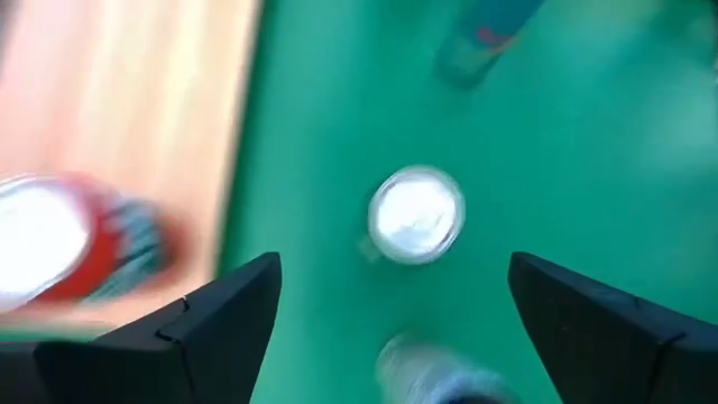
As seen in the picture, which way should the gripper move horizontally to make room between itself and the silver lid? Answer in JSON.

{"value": "right"}

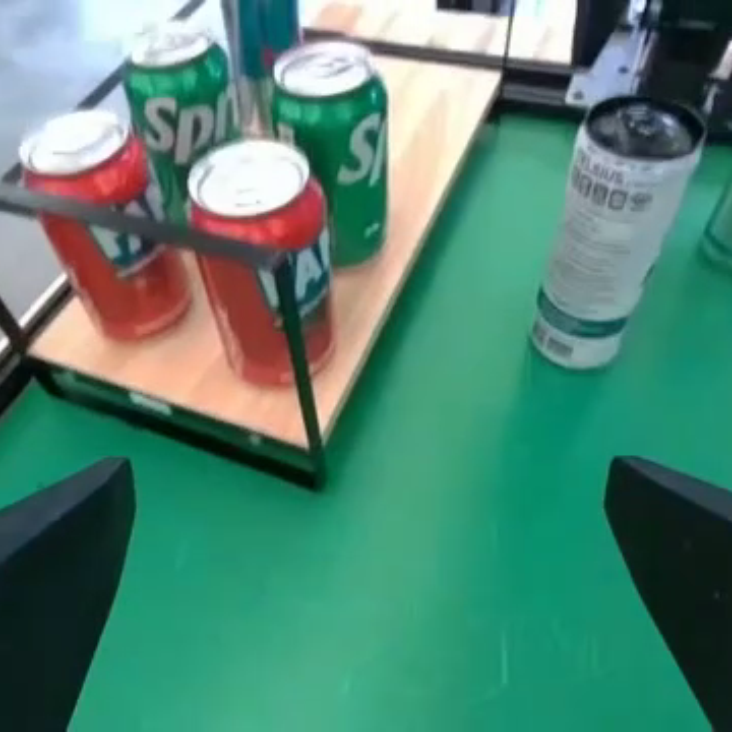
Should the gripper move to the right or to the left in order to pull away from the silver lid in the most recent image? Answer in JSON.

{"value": "right"}

